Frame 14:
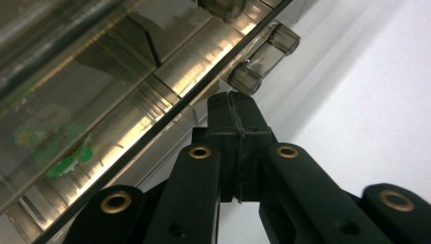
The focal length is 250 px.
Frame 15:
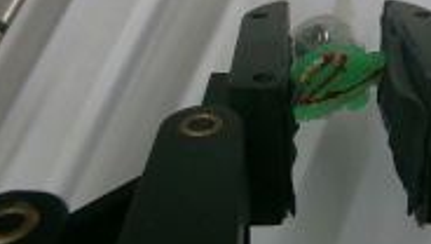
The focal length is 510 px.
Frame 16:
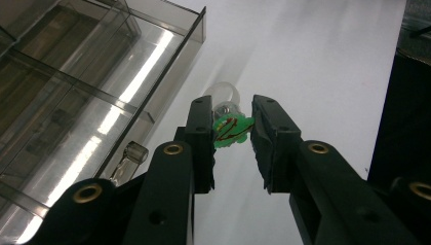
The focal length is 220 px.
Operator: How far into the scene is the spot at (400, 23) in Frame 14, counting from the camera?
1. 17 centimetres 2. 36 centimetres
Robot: 1. 17 centimetres
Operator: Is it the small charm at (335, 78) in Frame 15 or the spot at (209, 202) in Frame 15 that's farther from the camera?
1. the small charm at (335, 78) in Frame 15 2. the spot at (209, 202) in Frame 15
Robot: 1. the small charm at (335, 78) in Frame 15
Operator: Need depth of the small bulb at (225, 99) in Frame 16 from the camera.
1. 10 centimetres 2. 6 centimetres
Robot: 1. 10 centimetres
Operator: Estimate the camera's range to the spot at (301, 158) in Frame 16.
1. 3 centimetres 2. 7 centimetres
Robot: 2. 7 centimetres
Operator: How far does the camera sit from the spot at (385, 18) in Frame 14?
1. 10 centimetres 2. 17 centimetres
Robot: 2. 17 centimetres
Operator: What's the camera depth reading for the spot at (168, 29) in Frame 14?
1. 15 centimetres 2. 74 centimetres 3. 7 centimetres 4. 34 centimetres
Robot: 3. 7 centimetres
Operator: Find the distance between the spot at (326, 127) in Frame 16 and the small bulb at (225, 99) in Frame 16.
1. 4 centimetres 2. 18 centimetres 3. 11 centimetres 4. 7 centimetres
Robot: 3. 11 centimetres
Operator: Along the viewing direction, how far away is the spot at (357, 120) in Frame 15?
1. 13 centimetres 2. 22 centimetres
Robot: 1. 13 centimetres
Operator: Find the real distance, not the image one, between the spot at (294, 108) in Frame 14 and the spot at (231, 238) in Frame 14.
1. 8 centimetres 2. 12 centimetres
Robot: 1. 8 centimetres
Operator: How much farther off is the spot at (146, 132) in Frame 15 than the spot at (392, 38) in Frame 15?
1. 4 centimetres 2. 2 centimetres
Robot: 1. 4 centimetres
